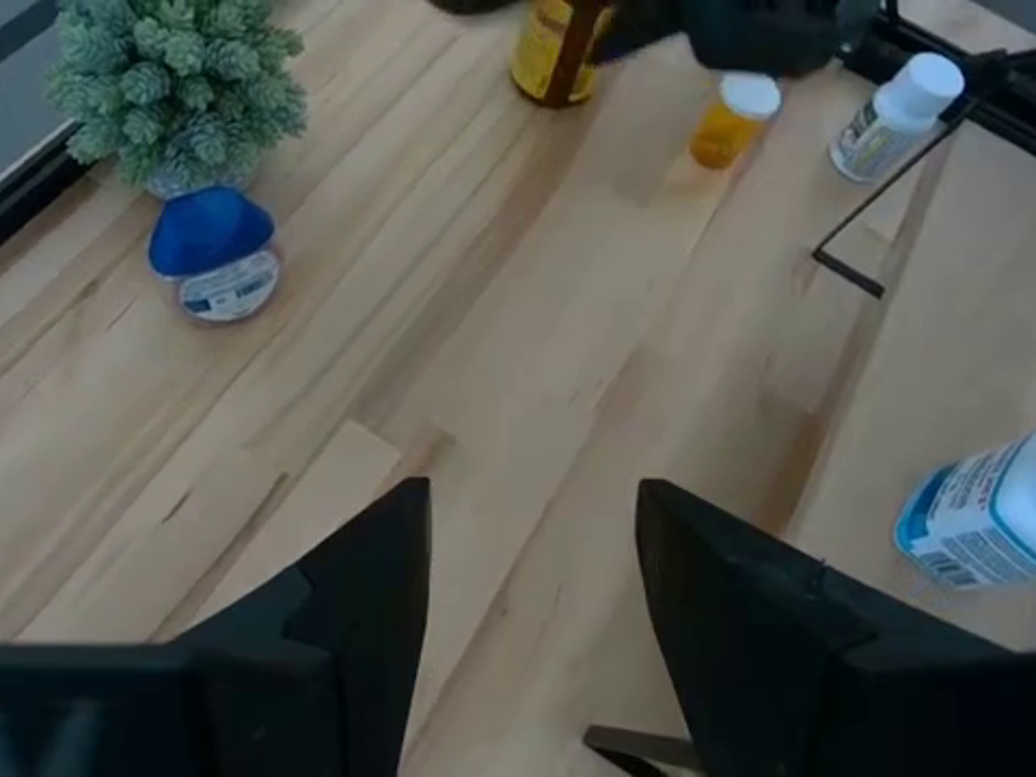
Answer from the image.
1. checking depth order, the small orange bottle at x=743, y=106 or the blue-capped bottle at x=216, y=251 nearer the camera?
the blue-capped bottle
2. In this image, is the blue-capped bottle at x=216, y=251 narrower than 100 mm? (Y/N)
Y.
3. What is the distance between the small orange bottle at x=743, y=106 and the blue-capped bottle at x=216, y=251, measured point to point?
approx 38.8 cm
